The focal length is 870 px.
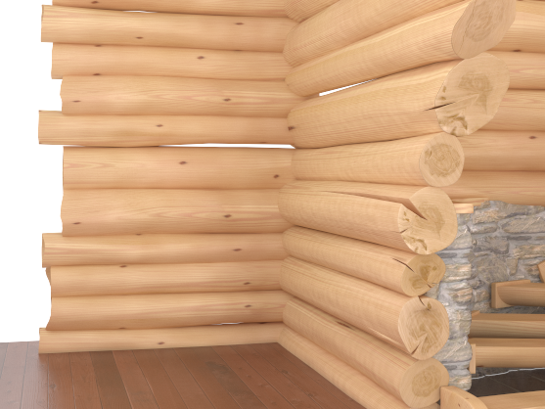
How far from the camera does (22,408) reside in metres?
6.38

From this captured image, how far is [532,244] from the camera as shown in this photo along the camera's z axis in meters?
7.53

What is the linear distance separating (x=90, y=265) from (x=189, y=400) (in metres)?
2.32

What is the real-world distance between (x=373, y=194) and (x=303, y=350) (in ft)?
7.19

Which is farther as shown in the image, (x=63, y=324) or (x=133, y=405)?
(x=63, y=324)

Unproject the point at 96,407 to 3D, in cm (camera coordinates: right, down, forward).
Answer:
(-129, 148, 640)

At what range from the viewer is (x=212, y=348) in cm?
849

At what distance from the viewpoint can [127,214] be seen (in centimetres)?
832

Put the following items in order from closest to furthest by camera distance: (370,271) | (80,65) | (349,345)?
(370,271) → (349,345) → (80,65)

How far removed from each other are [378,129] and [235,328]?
3117 millimetres

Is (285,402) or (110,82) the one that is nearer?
(285,402)

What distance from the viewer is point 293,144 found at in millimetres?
8929

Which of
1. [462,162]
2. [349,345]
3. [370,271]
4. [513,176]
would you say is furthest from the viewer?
[513,176]

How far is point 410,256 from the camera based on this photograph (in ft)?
19.3

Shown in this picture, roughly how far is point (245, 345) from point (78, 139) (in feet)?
8.48

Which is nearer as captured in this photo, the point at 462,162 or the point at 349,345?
the point at 462,162

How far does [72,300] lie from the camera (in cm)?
832

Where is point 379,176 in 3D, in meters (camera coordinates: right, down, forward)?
(0.80, -0.21, 6.52)

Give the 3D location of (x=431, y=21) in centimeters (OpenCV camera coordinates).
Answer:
(99, -114, 535)

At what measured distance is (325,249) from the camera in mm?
7429

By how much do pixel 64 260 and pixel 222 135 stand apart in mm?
1957

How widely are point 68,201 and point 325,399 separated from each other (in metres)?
3.24

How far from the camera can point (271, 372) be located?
750 centimetres
